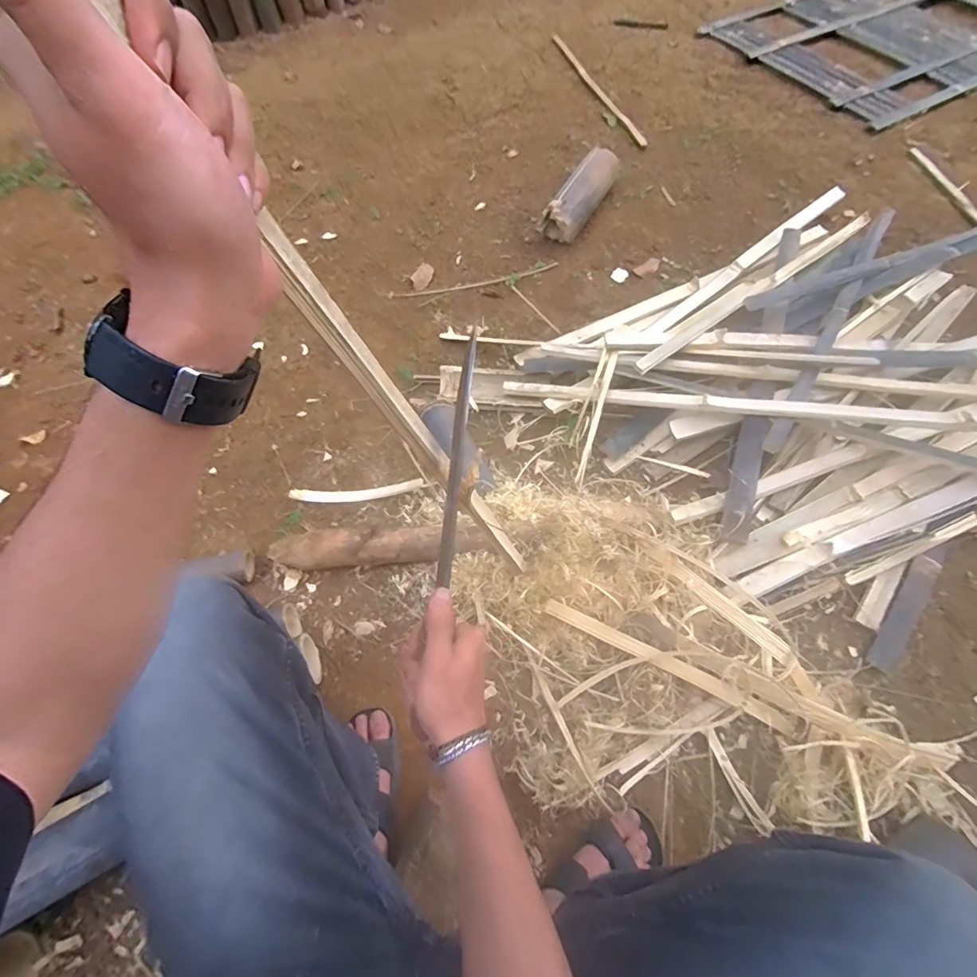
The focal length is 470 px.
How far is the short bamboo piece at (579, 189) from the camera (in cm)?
134.5
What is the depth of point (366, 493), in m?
0.927
